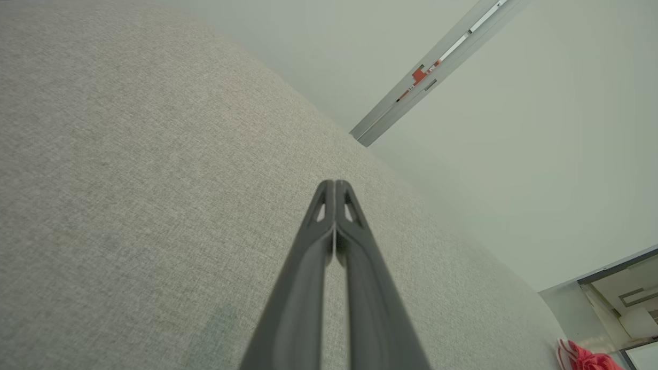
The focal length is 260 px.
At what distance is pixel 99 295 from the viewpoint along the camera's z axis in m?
0.129

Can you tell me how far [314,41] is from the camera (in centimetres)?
63.9

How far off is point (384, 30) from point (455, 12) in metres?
0.158

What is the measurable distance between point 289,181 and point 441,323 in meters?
0.222

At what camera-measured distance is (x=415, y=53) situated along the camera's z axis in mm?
626

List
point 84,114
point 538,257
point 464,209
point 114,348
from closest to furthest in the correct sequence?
point 114,348
point 84,114
point 464,209
point 538,257

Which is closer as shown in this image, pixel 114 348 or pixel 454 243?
pixel 114 348

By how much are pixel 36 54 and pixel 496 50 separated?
0.776 metres

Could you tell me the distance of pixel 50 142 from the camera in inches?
5.88

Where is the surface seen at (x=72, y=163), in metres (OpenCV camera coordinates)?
(-0.157, -0.013, 0.152)

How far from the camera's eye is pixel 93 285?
130mm

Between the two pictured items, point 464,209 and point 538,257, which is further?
point 538,257

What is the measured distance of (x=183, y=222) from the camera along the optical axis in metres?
0.174

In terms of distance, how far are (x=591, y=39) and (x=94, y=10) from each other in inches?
35.51

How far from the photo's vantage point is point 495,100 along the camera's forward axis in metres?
0.659

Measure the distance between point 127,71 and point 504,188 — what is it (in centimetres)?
93.7

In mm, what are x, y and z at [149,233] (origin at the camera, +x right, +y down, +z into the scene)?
(-110, 30, 158)

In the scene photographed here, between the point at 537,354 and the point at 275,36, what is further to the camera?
the point at 275,36

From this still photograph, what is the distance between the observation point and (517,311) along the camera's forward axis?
17.51 inches

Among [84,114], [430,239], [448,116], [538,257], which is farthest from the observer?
[538,257]

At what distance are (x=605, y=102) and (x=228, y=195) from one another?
2.967 feet

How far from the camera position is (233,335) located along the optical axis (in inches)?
6.20

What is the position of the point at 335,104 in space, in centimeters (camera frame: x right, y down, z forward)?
(1.7, -22.8, 72.8)
